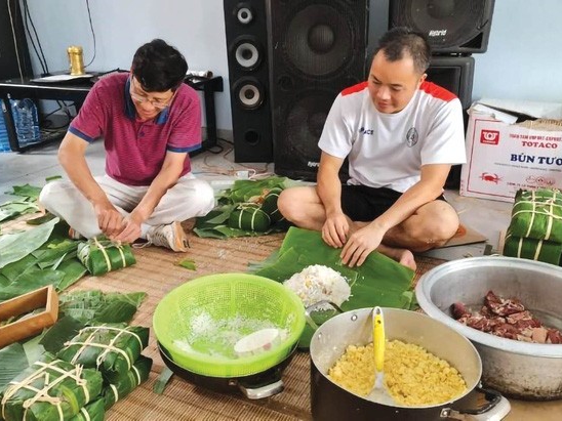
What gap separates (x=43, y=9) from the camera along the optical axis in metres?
3.69

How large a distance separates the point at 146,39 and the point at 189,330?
9.14ft

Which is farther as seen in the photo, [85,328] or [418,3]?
[418,3]

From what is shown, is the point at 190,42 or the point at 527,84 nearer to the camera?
the point at 527,84

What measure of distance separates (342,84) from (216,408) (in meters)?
1.75

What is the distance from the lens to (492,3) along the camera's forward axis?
217cm

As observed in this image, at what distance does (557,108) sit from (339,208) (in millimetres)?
1352

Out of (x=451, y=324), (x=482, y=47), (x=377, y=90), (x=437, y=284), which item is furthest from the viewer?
(x=482, y=47)

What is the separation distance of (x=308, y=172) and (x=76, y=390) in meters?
1.86

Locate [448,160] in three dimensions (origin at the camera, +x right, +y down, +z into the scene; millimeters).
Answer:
(523, -157, 1546)

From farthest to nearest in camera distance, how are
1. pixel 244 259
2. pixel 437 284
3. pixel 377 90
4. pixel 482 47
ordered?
pixel 482 47
pixel 244 259
pixel 377 90
pixel 437 284

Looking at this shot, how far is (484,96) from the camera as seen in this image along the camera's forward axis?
2612 millimetres

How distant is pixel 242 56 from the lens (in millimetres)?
2830

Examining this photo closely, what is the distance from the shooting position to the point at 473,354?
97 cm

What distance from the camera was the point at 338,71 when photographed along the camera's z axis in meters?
2.42

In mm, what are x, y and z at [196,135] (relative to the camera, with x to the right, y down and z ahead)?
(-307, -273, 1844)

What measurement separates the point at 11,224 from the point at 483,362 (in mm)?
1906

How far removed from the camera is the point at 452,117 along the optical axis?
157 cm

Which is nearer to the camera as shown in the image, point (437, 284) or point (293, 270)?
point (437, 284)

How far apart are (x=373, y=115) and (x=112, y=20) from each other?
2.55 metres

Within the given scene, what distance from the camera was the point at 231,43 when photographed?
2.80 m

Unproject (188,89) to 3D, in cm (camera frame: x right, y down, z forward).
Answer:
(-34, -44, 184)

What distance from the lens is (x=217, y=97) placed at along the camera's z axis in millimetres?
3432
